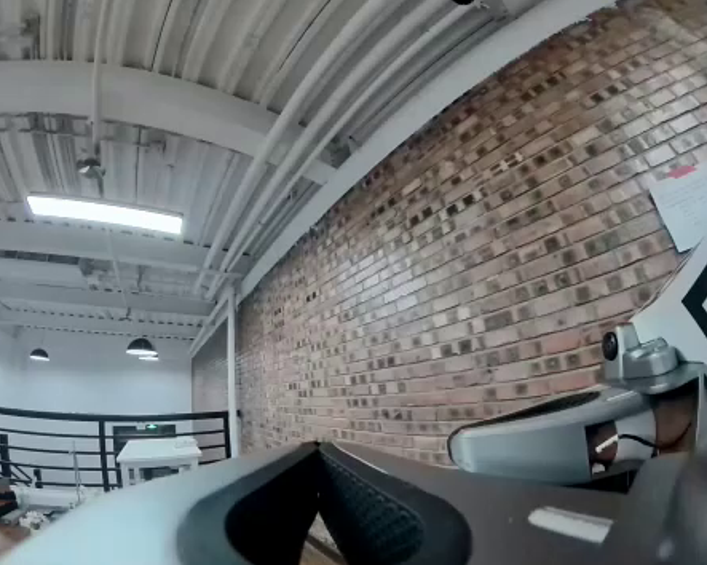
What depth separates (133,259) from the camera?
2.092 m

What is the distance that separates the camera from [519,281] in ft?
2.536

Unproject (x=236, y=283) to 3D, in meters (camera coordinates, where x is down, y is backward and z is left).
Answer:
(-0.026, -3.124, 1.604)

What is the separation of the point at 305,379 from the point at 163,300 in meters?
3.803

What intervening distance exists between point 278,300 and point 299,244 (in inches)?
21.25

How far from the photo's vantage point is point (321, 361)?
1.468m

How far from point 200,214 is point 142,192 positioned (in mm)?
639

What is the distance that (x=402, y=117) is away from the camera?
1324 millimetres

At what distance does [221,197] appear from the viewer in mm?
2140

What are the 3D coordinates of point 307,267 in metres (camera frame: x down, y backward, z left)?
(-0.120, -1.824, 0.348)

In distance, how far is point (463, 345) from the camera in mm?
866

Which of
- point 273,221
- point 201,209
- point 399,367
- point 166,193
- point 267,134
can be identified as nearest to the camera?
point 399,367

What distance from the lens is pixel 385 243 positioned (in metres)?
1.275

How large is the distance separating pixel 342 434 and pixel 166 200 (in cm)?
258.8

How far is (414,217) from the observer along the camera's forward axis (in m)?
1.171

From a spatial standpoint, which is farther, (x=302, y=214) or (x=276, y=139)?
(x=302, y=214)

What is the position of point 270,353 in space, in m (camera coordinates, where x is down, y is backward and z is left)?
(0.642, -2.053, 0.758)

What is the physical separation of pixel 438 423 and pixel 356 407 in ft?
1.550

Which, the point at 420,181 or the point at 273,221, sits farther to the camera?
the point at 273,221

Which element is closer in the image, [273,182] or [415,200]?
[415,200]

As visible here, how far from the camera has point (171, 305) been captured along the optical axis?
372.1 cm

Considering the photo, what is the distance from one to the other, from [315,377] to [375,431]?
59.1cm

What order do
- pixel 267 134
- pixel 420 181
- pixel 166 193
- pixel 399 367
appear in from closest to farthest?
1. pixel 399 367
2. pixel 420 181
3. pixel 267 134
4. pixel 166 193
